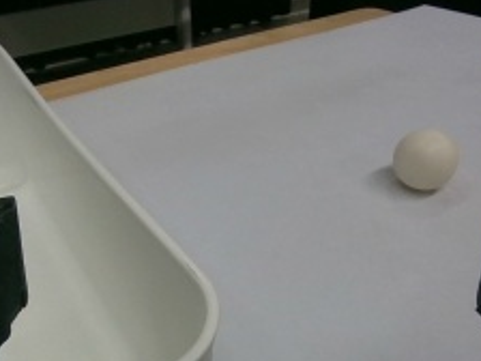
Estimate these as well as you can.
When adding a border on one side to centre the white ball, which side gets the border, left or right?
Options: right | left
right

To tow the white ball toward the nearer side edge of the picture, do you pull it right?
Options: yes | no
yes

